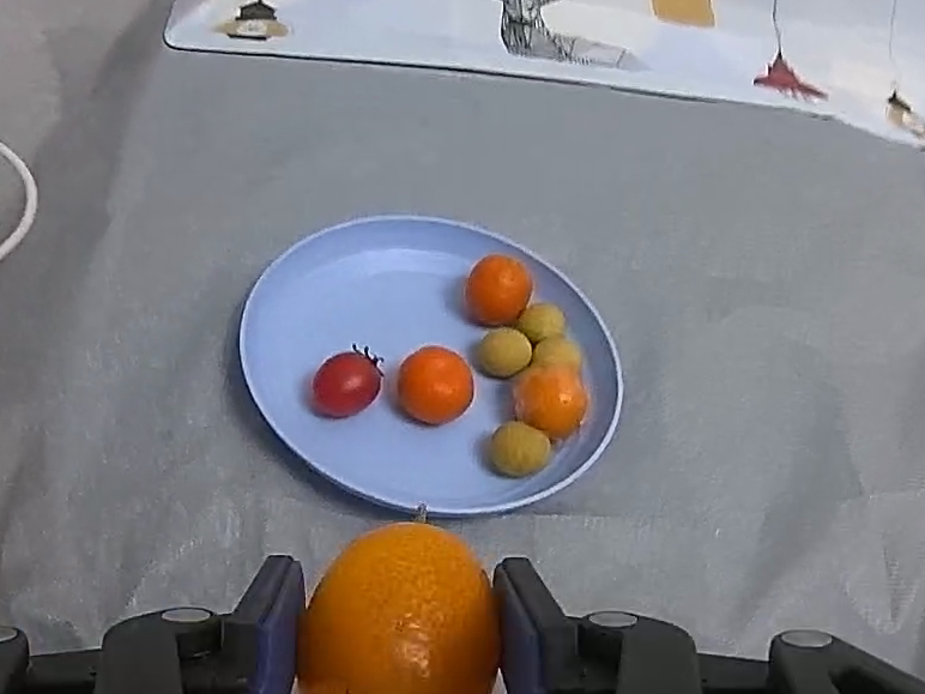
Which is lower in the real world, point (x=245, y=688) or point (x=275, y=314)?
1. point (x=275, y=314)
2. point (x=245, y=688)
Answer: 1. point (x=275, y=314)
